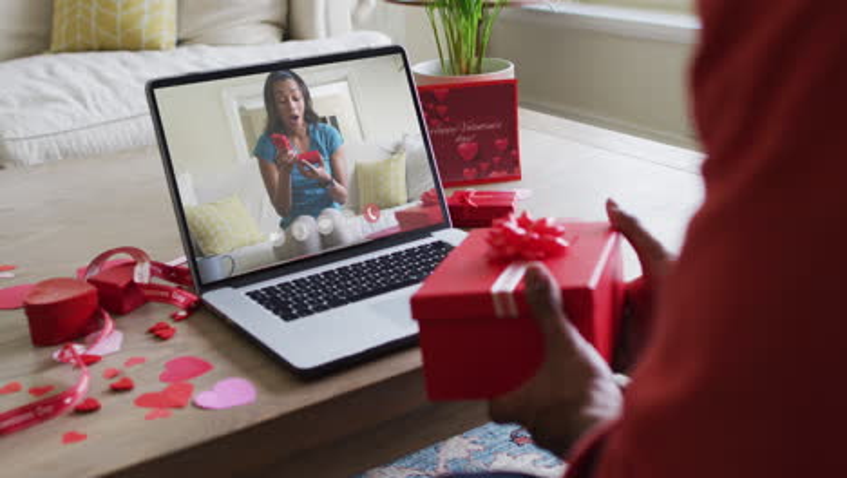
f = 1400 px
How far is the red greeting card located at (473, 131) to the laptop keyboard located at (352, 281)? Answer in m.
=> 0.47
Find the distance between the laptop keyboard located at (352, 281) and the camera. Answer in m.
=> 1.48
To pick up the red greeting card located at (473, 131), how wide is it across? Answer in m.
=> 0.14
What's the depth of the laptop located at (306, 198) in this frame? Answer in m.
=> 1.55
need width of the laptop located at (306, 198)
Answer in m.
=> 0.34
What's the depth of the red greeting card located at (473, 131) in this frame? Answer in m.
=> 1.89
